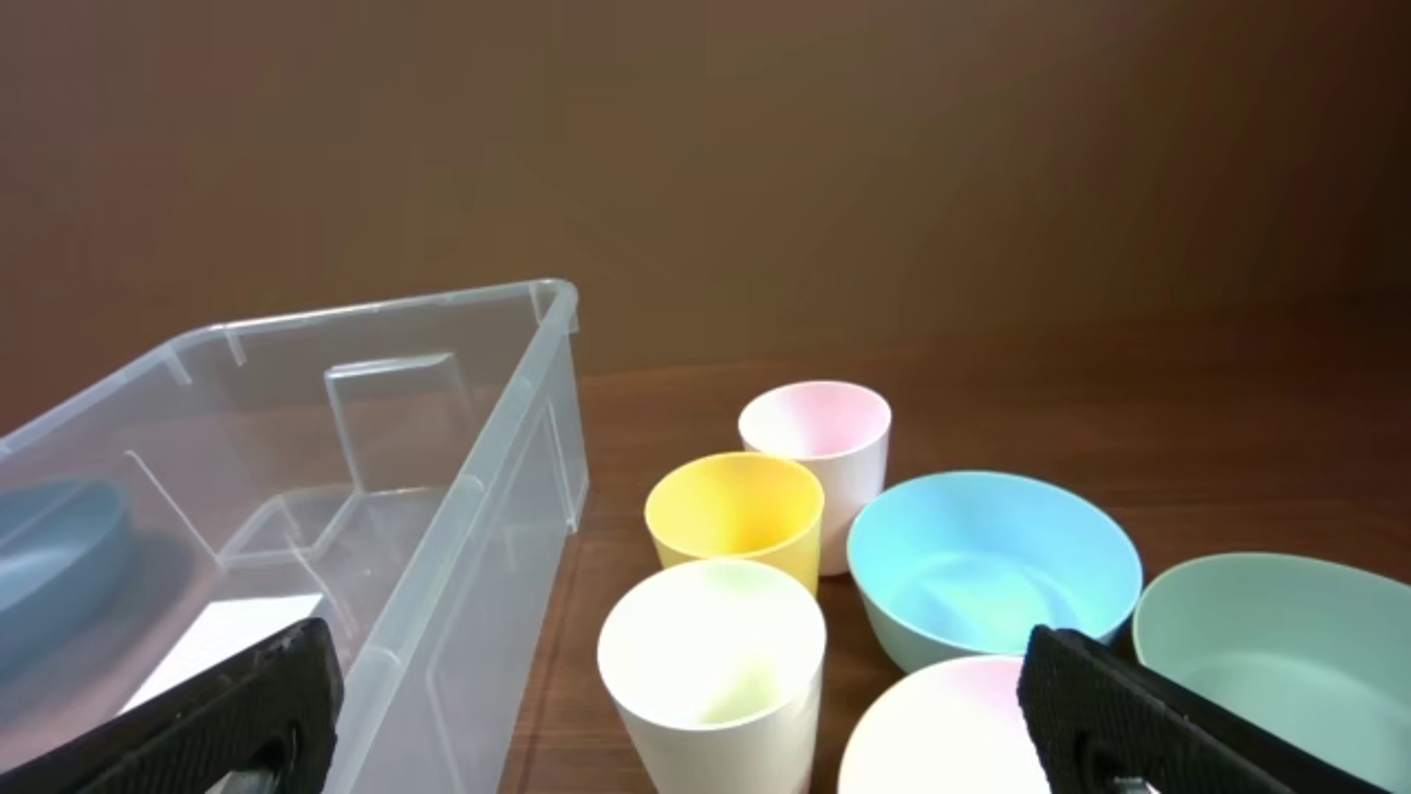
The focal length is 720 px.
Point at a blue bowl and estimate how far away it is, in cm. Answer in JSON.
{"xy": [986, 554], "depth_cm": 36.3}
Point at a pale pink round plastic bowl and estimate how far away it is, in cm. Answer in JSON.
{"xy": [938, 739], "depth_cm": 25.8}
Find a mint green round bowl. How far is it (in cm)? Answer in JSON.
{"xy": [1275, 629], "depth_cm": 28.8}
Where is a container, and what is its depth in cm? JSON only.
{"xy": [331, 453], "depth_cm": 49.9}
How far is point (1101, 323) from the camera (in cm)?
59.2
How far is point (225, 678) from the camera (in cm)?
7.3
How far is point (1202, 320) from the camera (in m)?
0.57
